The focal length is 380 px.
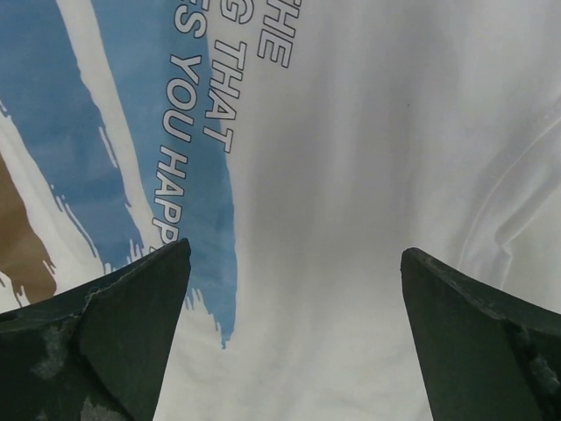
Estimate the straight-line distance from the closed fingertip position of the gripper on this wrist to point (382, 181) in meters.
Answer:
0.05

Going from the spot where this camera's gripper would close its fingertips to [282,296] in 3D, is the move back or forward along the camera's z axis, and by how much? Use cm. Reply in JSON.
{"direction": "forward", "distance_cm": 3.1}

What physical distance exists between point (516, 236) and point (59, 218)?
20.6cm

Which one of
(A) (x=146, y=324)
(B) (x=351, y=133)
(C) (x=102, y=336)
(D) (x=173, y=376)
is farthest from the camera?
(D) (x=173, y=376)

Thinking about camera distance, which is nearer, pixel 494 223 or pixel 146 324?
pixel 146 324

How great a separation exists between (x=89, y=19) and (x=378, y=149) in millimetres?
124

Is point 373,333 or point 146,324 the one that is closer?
point 146,324

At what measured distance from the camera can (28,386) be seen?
6.5 centimetres

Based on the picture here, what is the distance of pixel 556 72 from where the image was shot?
135mm

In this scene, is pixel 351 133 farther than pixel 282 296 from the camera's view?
No

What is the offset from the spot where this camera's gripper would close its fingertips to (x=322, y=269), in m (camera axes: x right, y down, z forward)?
(0.014, 0.010, 0.024)

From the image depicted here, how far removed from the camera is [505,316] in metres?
0.08

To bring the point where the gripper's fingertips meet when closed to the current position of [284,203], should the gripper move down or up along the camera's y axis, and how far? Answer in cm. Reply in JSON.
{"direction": "up", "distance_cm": 2.0}

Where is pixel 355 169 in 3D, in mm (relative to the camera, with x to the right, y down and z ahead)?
(31, -17, 156)

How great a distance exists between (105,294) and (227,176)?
81 mm

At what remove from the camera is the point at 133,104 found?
0.520 ft

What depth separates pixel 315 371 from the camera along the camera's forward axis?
0.19 metres

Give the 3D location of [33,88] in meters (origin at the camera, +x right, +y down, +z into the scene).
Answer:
(-0.102, -0.051, 0.161)

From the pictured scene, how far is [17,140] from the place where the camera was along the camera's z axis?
0.558 ft

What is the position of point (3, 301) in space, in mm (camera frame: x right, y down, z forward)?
(-141, 46, 200)

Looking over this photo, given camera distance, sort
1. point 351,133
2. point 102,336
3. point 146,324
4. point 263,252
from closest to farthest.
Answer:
point 102,336 → point 146,324 → point 351,133 → point 263,252

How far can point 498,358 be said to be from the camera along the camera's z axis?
7.5 centimetres

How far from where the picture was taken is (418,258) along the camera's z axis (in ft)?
0.42

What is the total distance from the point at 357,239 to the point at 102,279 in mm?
103

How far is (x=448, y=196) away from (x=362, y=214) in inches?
1.44

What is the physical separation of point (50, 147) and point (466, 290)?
0.565ft

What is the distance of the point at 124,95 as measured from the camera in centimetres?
15.8
